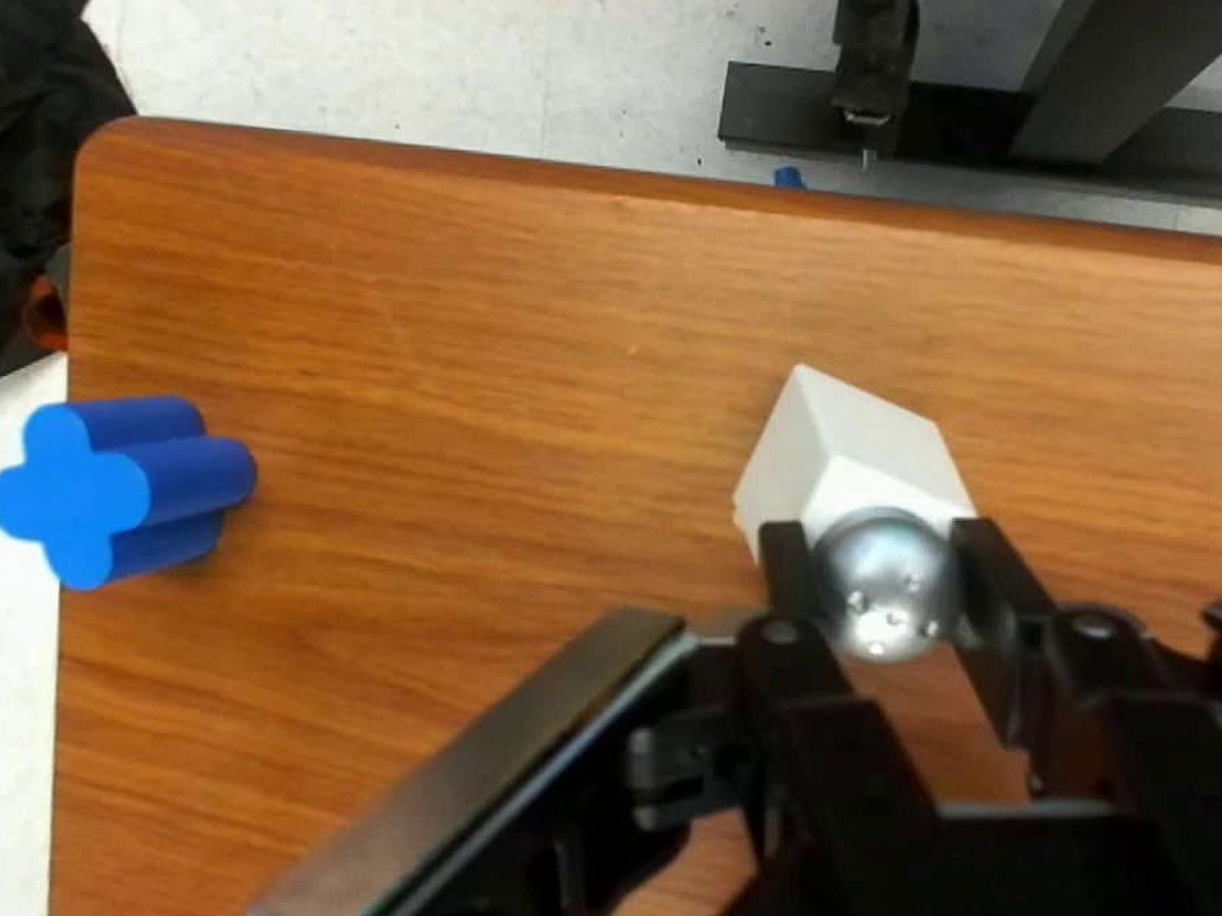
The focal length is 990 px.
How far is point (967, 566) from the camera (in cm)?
15.5
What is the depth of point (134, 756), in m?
0.28
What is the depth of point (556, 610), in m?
0.25
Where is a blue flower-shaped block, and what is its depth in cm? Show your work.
Pixel: (121, 492)
Endpoints: (31, 418), (203, 554)
Size in pixels = sqrt((203 - 31)**2 + (554 - 418)**2) = 219 px
Actual size ~ 5.1 cm
Distance from the camera = focal length * actual size / size in pixels = 990 * 5.1 / 219 = 23.1 cm
